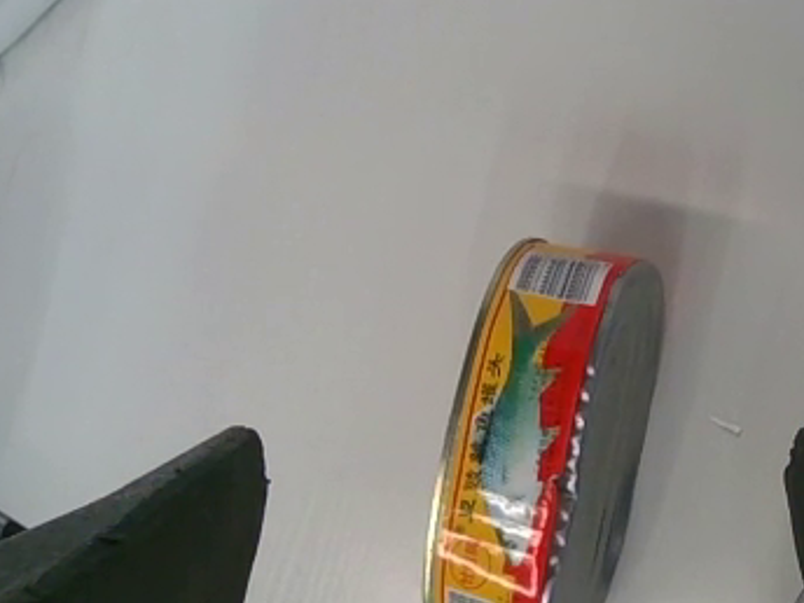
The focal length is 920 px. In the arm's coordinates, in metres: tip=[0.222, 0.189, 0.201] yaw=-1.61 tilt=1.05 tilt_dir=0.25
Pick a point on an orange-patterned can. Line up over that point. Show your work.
Orange-patterned can: at (545, 428)
Spot straight below the gripper: (762, 431)
Gap right in the image: about -0.054 m
Gap up in the image: about 0.001 m
Image right, in the arm's axes = (cos(yaw), sin(yaw)) = (cos(-1.61), sin(-1.61)) = (-0.039, -0.999)
Image up, in the arm's axes = (-sin(yaw), cos(yaw)) = (0.999, -0.039)
Move = gap right * image right + gap up * image up = -0.054 * (-0.039, -0.999) + 0.001 * (0.999, -0.039) = (0.003, 0.054) m
New position = tip + move = (0.222, 0.189) + (0.003, 0.054) = (0.225, 0.243) m
Distance to move = sqrt(0.003^2 + 0.054^2) = 0.054 m
Lined up before moving (within 0.02 m)? 0.054 >= 0.02, so no
